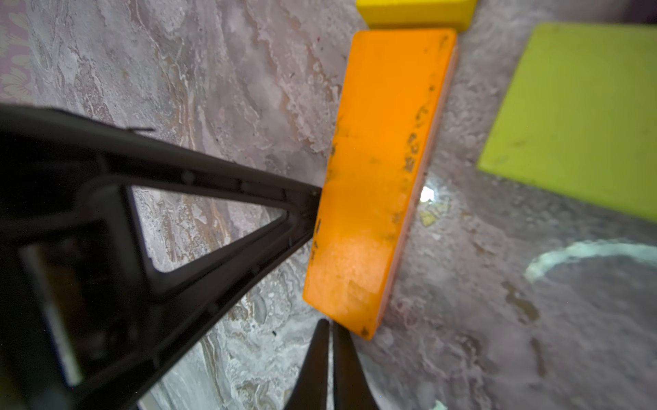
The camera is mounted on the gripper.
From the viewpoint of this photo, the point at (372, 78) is 2.6 inches away.
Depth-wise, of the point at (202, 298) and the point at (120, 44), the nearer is the point at (202, 298).
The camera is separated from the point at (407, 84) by 2.4 inches.
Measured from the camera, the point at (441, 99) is 2.4 inches away.
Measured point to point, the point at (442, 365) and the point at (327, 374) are 1.6 inches apart.
